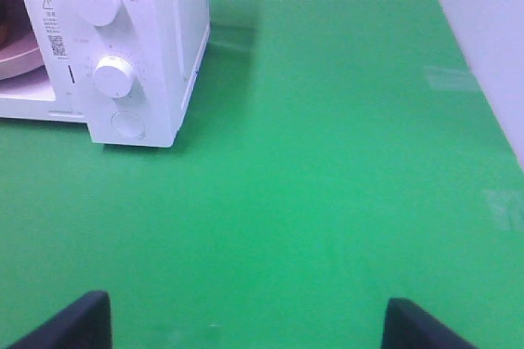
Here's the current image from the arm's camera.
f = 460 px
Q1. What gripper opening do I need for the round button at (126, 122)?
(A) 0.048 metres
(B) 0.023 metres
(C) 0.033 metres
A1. C

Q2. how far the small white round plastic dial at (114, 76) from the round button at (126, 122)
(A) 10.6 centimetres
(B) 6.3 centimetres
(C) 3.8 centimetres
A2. B

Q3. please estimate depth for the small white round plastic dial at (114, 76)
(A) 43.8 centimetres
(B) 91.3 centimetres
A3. A

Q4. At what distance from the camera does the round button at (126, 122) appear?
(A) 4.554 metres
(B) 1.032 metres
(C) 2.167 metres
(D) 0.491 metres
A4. D

